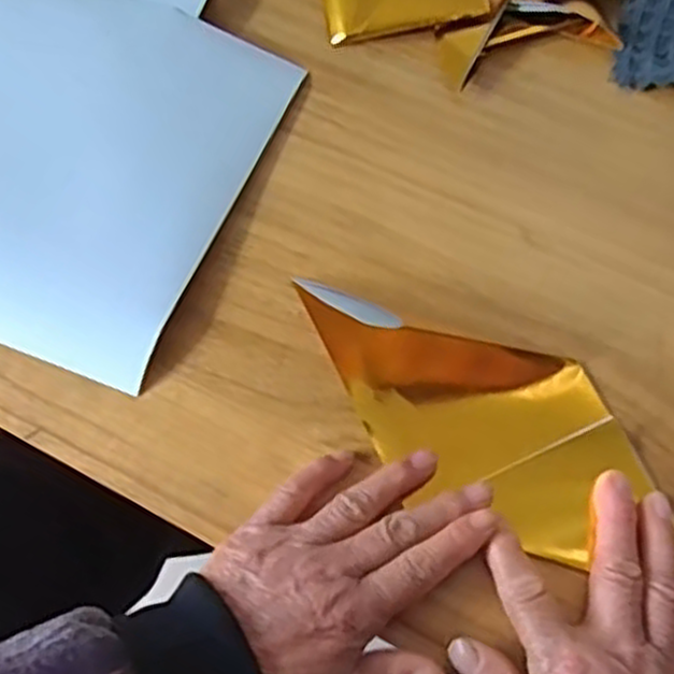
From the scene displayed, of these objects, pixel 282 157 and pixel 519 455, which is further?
pixel 282 157

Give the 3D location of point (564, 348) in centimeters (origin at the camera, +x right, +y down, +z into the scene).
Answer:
(11.4, 0.6, 41.6)

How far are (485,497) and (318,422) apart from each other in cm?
8.9

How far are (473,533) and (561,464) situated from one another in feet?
0.197

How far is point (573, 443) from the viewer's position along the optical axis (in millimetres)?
396

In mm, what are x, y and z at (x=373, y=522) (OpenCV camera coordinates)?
(17, 84, 377)

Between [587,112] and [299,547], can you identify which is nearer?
[299,547]

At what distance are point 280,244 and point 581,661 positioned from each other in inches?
9.99

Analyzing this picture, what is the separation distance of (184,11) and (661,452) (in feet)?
1.184

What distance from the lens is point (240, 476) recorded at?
40.4 centimetres

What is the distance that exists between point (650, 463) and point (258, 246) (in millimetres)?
228

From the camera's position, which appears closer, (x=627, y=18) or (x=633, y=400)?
(x=633, y=400)

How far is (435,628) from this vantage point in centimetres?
36.2

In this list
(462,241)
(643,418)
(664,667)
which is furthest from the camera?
(462,241)

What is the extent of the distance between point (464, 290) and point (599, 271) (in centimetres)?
7.1

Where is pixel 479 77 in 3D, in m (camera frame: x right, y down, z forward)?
(0.083, -0.149, 0.488)

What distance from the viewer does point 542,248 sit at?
440mm

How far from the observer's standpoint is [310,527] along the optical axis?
375 millimetres

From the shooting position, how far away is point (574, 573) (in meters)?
0.370

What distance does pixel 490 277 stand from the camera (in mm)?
435

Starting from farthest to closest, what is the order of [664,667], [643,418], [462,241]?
1. [462,241]
2. [643,418]
3. [664,667]

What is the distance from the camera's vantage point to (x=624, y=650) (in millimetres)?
330

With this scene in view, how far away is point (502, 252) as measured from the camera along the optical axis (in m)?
0.440
